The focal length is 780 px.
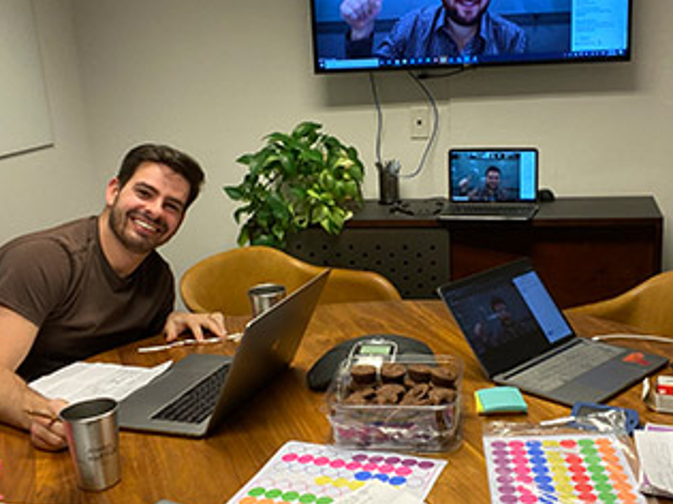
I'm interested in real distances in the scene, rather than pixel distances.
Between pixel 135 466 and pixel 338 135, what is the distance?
101 inches

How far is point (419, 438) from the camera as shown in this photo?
53.7 inches

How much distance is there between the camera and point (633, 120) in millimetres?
3382

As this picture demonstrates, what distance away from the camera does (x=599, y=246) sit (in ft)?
10.1

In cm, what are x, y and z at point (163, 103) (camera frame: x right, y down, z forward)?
(-84, -72, 393)

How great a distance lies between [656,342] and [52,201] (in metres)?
2.84

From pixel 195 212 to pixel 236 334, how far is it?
1.97m

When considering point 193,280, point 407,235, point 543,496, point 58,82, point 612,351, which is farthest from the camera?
point 58,82

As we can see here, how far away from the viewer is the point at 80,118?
402 centimetres

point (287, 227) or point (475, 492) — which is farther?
point (287, 227)

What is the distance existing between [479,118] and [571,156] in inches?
17.7

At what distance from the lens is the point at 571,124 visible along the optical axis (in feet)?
11.3

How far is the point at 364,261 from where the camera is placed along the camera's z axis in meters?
3.31

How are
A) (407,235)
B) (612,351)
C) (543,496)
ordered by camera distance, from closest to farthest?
1. (543,496)
2. (612,351)
3. (407,235)

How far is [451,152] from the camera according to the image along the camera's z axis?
3.30 metres

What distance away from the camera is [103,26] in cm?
394

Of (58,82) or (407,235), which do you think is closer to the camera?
(407,235)

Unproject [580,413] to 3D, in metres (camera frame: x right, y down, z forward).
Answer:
(0.46, 0.31, 1.45)

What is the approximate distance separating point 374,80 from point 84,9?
1.48m

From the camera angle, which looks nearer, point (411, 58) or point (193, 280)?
point (193, 280)

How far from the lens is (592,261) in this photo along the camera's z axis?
3.11 meters

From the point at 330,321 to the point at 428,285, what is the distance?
122 cm

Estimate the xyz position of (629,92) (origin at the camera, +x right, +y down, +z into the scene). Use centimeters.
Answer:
(128, -69, 337)
